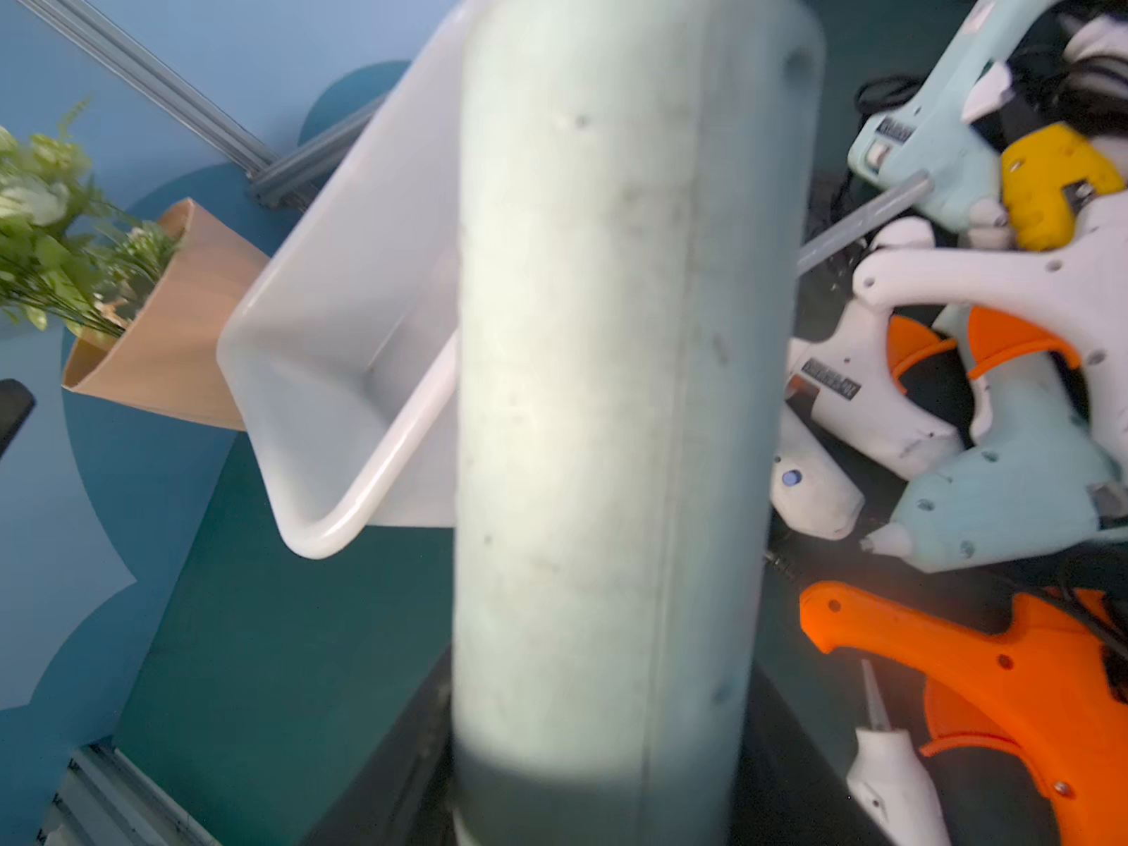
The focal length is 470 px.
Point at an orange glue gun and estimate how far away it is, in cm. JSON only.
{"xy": [1019, 697], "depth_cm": 17.6}
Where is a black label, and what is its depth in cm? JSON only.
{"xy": [816, 368], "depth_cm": 26.4}
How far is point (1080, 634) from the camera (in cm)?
17.6
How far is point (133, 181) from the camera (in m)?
0.59
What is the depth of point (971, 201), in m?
0.24
